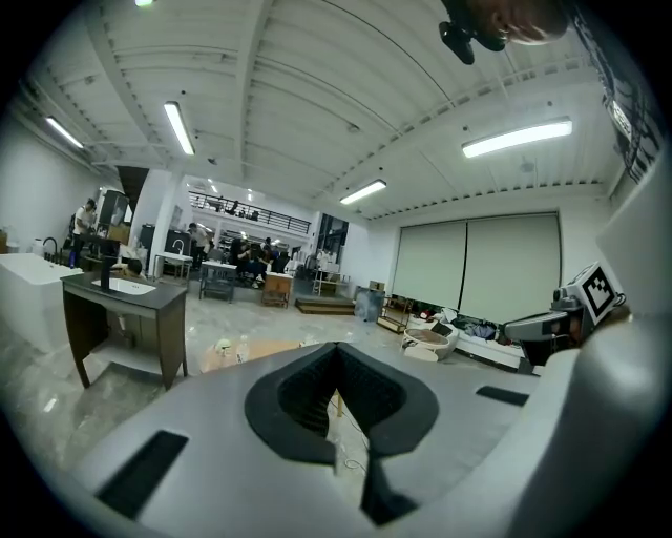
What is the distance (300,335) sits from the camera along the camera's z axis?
2326 mm

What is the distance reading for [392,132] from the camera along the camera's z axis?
5.091ft

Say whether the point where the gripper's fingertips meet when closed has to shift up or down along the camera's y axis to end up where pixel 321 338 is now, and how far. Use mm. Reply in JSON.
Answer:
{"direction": "down", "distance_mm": 1086}

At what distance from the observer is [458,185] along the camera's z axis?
84.54 inches

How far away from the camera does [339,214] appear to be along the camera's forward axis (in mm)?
4413

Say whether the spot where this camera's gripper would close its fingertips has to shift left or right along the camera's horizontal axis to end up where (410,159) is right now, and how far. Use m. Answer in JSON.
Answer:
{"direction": "right", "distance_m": 1.126}

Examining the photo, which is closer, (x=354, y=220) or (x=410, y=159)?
(x=410, y=159)

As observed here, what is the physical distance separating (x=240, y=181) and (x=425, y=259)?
15.507 ft

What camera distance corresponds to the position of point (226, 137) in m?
1.829

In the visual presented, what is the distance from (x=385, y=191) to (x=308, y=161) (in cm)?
167.5

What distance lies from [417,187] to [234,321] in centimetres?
399.9

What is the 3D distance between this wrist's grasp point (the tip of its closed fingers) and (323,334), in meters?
2.676

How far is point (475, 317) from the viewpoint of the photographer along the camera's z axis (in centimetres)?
228.5

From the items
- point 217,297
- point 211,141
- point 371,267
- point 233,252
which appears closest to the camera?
point 211,141

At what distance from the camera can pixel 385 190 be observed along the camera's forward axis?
2.998 m

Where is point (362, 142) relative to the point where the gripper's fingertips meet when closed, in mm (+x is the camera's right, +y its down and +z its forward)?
(397, -1770, 1722)

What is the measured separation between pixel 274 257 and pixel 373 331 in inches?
124.98

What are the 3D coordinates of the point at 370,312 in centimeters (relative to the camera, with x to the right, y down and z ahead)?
(89.3, 112.5, 370.4)

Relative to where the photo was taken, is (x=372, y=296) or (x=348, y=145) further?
(x=372, y=296)

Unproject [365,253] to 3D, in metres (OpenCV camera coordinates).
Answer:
(1.016, -0.401, 4.860)

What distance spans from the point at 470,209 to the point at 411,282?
2.077 metres

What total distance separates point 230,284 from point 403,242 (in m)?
4.411

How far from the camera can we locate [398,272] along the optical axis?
13.040ft

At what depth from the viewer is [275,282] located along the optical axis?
3.425m

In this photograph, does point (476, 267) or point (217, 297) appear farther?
point (217, 297)

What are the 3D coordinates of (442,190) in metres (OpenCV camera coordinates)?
(2.050, -1.427, 2.453)

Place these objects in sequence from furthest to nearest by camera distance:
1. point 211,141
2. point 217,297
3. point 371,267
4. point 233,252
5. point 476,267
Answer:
point 371,267 > point 233,252 > point 217,297 > point 476,267 > point 211,141
